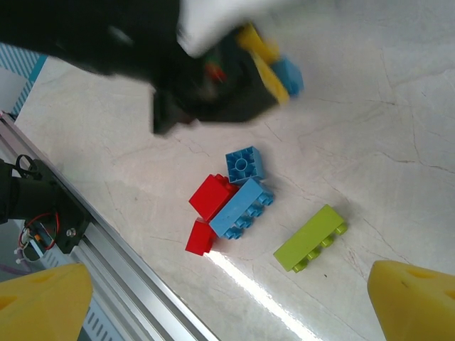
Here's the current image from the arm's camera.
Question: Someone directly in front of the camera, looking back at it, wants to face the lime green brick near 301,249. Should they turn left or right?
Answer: Left.

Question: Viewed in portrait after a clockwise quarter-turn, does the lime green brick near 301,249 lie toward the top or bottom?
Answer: Bottom.

